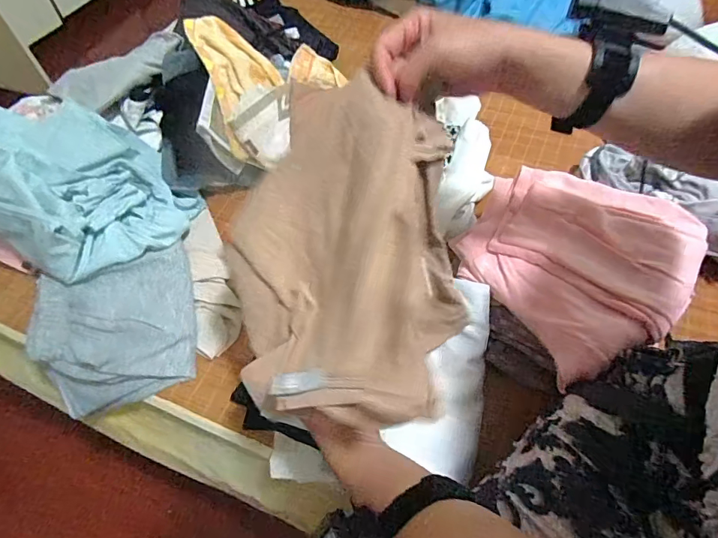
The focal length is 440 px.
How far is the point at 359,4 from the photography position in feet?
3.40

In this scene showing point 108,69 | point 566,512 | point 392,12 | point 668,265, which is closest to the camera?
point 566,512

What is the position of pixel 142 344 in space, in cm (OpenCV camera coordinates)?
(-27.3, 9.6, 55.3)

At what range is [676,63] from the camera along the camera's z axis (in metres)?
0.35

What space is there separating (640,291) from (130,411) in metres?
0.67

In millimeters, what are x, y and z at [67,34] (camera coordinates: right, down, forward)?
(-1112, -893, 1693)

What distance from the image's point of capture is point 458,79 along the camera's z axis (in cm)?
36.0

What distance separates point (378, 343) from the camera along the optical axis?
30.8 centimetres

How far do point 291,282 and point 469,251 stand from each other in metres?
0.25

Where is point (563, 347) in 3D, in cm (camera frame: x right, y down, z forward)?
(21.3, 8.2, 45.5)

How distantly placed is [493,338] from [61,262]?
0.55 metres

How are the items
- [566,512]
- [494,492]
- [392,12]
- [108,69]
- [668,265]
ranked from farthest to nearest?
1. [392,12]
2. [108,69]
3. [668,265]
4. [494,492]
5. [566,512]

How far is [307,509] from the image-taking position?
0.56 metres

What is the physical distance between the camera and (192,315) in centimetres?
58.5

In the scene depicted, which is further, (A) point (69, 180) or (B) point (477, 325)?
(A) point (69, 180)

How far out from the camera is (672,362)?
38.6cm

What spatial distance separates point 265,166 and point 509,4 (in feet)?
1.84

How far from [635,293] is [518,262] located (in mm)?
123

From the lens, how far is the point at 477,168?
685 millimetres

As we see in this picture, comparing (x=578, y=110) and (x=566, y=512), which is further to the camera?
(x=578, y=110)

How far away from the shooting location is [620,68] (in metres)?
0.34

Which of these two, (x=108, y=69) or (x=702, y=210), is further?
(x=108, y=69)

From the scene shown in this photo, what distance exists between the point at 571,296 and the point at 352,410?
0.30 metres
